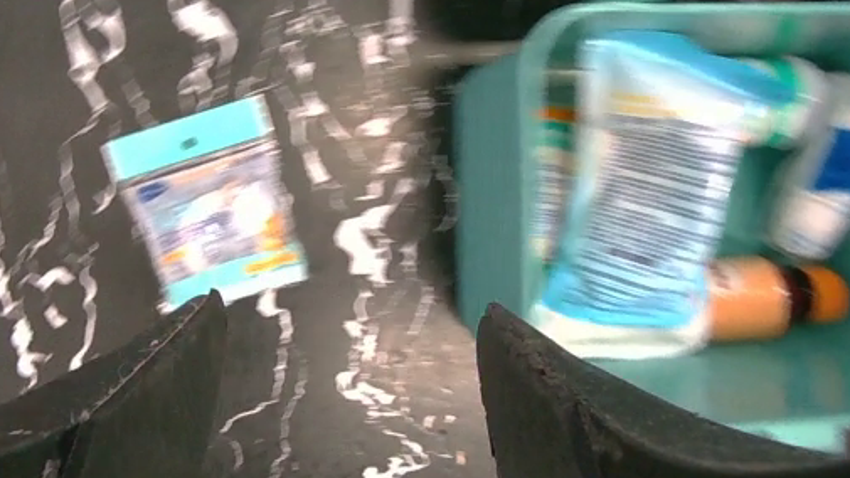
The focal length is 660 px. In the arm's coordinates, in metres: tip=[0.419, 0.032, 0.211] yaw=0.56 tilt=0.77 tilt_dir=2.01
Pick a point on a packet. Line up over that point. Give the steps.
Packet: pixel (664, 106)
Going straight down, the gripper lands at: (310, 217)
Offset right in the picture ≈ 0.139 m
Offset up in the picture ≈ 0.053 m
Picture right, in the arm's axes = (cos(yaw), sin(yaw)) = (cos(0.56), sin(0.56)) = (0.847, 0.531)
Picture up, in the arm's axes = (-sin(yaw), cos(yaw)) = (-0.531, 0.847)
Move = offset right × picture right + offset up × picture up = 0.139 × (0.847, 0.531) + 0.053 × (-0.531, 0.847) = (0.090, 0.119) m
Goal = tip + move = (0.419, 0.032) + (0.090, 0.119) = (0.509, 0.151) m
Distance to move = √(0.090² + 0.119²) = 0.149 m
Already lined up (within 0.02 m)? 0.149 ≥ 0.02, so no
